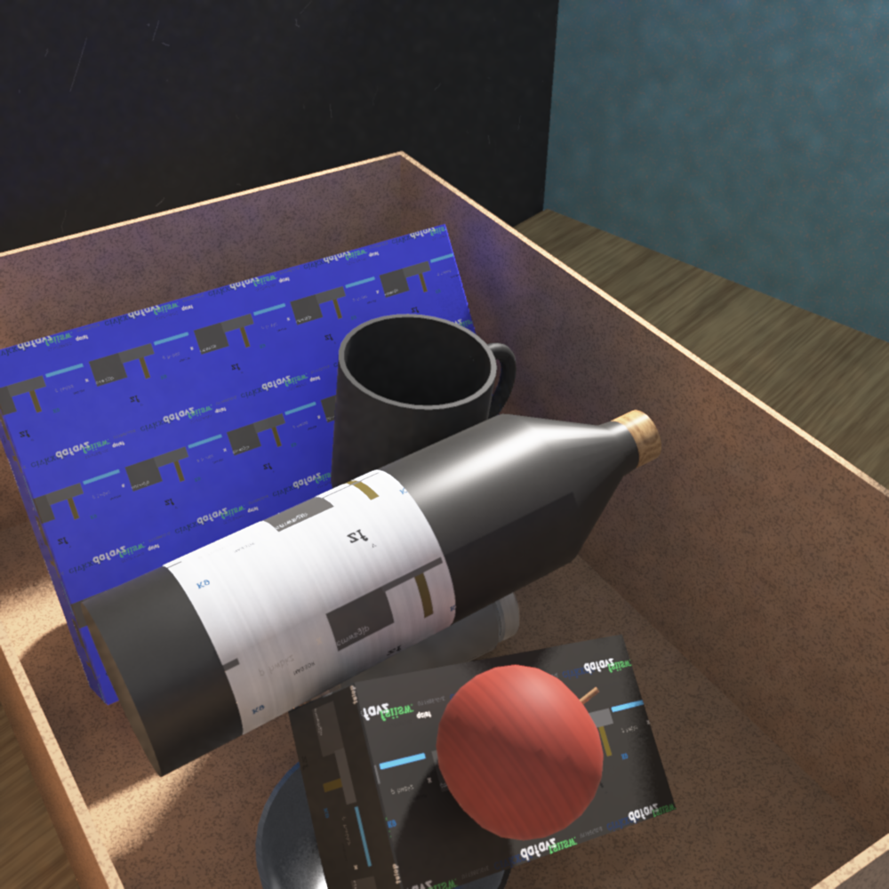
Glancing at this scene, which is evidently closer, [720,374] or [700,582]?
[720,374]

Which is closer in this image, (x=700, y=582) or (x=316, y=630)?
(x=316, y=630)

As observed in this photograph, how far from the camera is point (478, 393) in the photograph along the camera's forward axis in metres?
0.631

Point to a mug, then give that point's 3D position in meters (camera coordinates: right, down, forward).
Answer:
(414,377), at (-0.019, -0.042, 0.710)

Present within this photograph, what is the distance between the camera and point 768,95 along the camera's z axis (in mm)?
1038

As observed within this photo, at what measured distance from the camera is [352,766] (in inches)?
19.74

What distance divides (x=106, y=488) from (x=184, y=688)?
0.206m

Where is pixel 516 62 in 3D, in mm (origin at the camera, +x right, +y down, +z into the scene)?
(72, -379, 1130)

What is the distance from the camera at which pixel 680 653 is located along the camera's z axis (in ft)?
2.510

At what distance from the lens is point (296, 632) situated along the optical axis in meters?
0.513

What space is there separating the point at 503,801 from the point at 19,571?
487 mm

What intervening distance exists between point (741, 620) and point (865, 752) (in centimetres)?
10.2

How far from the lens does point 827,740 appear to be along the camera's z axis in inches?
26.19

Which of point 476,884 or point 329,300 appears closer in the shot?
point 476,884

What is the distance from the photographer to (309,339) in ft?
2.358

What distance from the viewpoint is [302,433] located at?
28.25 inches

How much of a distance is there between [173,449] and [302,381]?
9.2cm

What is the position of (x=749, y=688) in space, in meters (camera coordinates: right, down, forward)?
(0.191, 0.153, 0.713)
